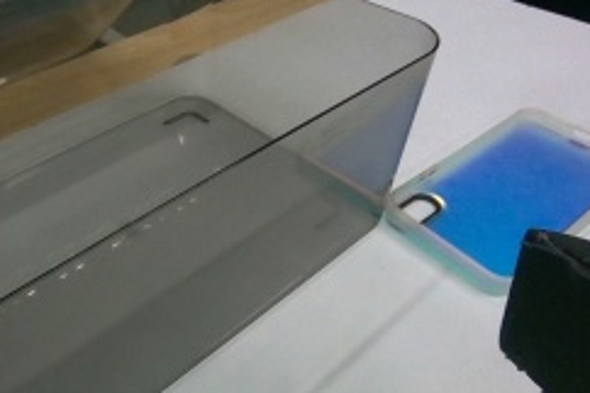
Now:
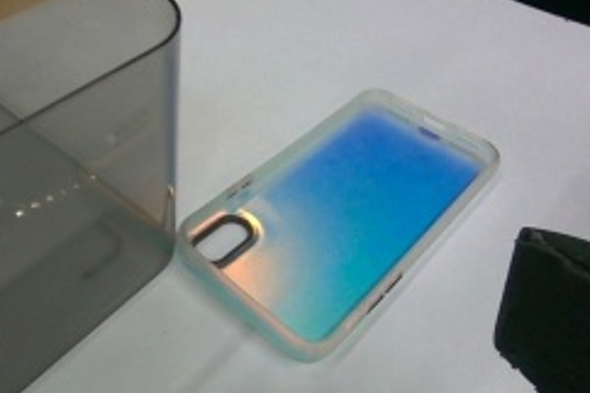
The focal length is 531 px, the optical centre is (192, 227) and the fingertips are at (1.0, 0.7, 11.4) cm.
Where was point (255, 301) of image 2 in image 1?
[453, 249]
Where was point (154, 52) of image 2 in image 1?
[412, 65]
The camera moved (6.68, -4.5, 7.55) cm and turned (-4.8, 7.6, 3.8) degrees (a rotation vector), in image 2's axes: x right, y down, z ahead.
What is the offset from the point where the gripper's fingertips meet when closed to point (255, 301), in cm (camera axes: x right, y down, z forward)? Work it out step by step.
Same point in image 1: (453, 249)
Lens distortion: small
With the camera's turn undone = (453, 249) rotated by (4.8, -7.6, -3.8) degrees = (370, 190)
Disparity in x = 370 - 255 = 115 px
Pixels from centre = 370 - 192 = 178 px
Depth = (focal length * move right - pixels from centre * move ahead) / disparity = (531 * 6.68 - 178 * 7.55) / 115 = (3547.08 - 1343.9) / 115 = 2203.18 / 115 = 19.2 cm
Right of the camera = (x - centre x) * depth / focal length = (255 - 192) * 19.2 / 531 = 2.3 cm
Down from the camera = (y - centre y) * depth / focal length = (301 - 227) * 19.2 / 531 = 2.7 cm
From the fingertips = (right, down, depth) - fingertips = (2.3, 2.7, 19.2) - (1.0, 0.7, 11.4) = (1.3, 2.0, 7.8) cm
Between the fingers? no
